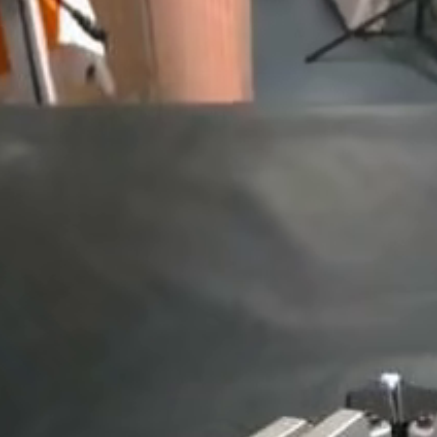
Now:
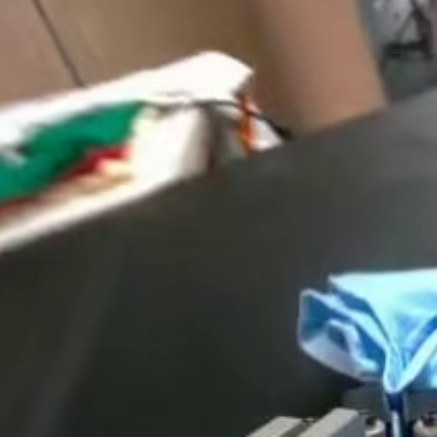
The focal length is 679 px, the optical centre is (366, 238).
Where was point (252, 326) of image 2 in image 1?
out of view
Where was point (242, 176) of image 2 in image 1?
out of view
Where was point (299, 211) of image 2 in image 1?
[15, 291]
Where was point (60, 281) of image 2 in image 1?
out of view
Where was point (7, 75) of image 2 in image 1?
out of view
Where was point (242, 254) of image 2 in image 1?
out of view
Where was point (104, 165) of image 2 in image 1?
out of view
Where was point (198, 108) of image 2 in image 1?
out of view
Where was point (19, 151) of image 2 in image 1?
out of view
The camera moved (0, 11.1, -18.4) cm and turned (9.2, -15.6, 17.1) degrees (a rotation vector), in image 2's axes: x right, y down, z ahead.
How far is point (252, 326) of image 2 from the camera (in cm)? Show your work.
Same point in image 1: out of view, so can't triangulate
Depth ≈ 36.2 cm
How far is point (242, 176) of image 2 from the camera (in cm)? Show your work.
Same point in image 1: out of view, so can't triangulate
Depth ≈ 54.9 cm
